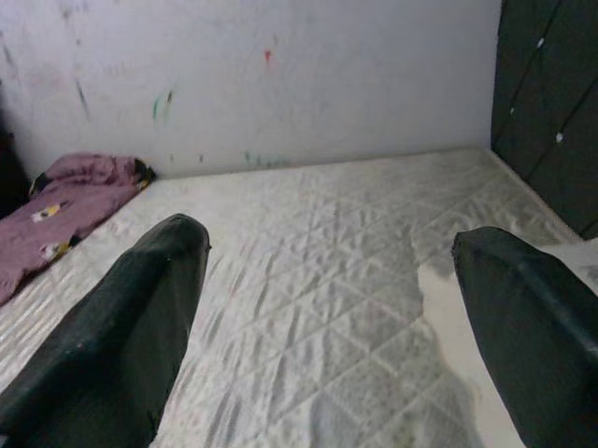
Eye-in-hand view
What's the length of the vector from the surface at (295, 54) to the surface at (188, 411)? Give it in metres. A straight line from the surface at (295, 54) to the surface at (188, 411) would be 1.07 meters long.
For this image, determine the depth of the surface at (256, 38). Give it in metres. Seen from the camera, the surface at (256, 38) lies at a depth of 1.23 meters.
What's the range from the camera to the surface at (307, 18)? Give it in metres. By my estimate, the surface at (307, 18) is 1.18 meters from the camera.
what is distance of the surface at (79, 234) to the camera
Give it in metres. The surface at (79, 234) sits 1.16 meters from the camera.
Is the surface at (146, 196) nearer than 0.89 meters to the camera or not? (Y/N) N
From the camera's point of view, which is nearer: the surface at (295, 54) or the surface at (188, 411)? Of the surface at (188, 411) and the surface at (295, 54), the one nearer the lens is the surface at (188, 411).
